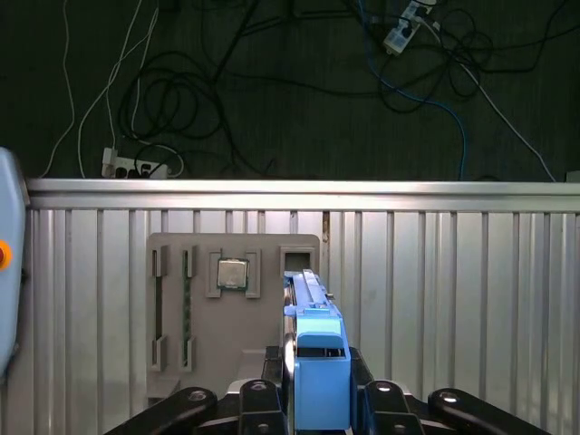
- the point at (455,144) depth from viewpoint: 129.4 cm
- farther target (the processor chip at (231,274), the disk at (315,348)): the processor chip
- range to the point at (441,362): 44.8 cm
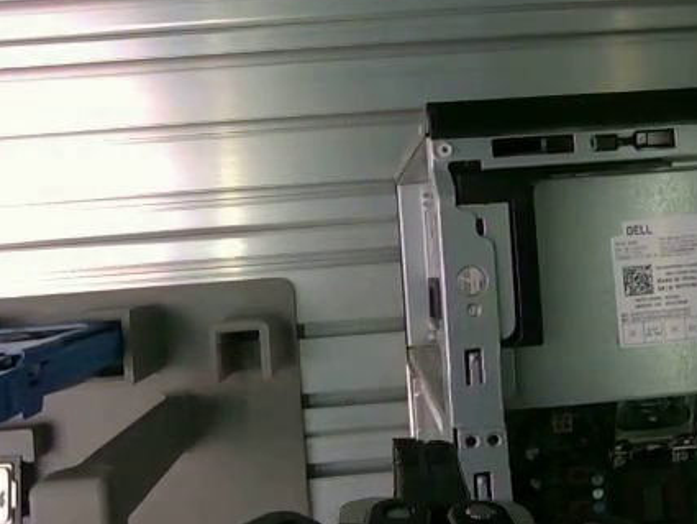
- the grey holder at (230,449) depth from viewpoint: 37.4 cm
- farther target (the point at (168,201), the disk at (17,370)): the point at (168,201)
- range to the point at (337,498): 37.8 cm
